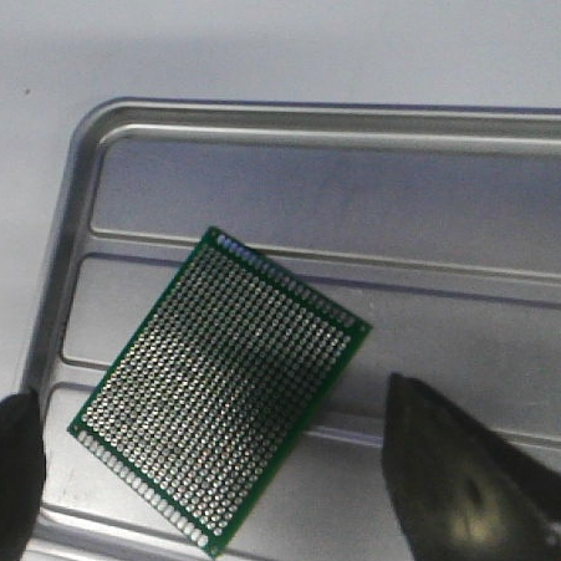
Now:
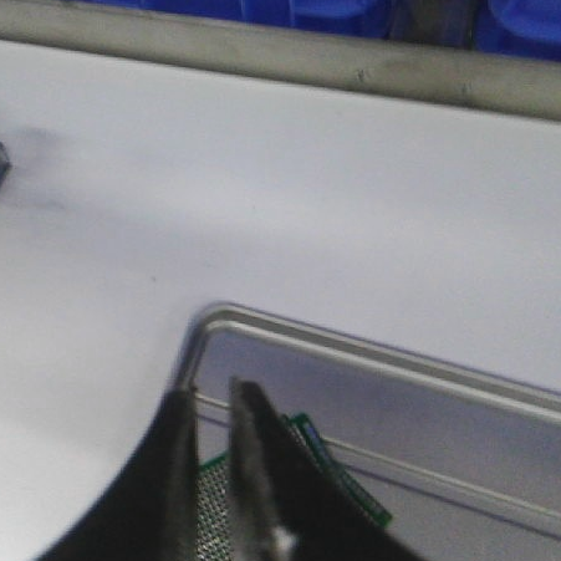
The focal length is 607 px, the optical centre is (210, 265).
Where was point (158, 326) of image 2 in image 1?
[41, 152]
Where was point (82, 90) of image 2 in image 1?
out of view
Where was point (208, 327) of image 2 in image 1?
[101, 138]
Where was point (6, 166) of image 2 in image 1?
out of view
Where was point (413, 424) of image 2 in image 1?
[392, 204]
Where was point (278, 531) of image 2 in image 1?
on the gripper
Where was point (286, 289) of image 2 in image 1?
[201, 60]
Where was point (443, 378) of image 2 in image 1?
[430, 131]
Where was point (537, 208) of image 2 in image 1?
out of view
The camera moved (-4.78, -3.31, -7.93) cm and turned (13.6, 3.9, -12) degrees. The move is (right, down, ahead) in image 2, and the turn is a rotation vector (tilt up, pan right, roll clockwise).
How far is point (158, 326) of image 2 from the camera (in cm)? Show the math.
Same point in image 1: (41, 152)
Lens distortion: small
Corrected for the turn = (41, 152) rotated by (-13.6, -3.9, 12) degrees = (12, 259)
Parallax in x = 12 − 158 = -146 px
Pixels from centre = 12 − 210 = -198 px
Depth = (focal length × move right − pixels from centre × move ahead) ÷ parallax = (607 × (-4.78) − (-198) × (-7.93)) ÷ (-146) = (-2901.46 − 1570.14) ÷ (-146) = -4471.6 ÷ (-146) = 30.6 cm
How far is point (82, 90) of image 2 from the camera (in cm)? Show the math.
Same point in image 1: out of view, so can't triangulate
Estimated depth ≈ 40.2 cm
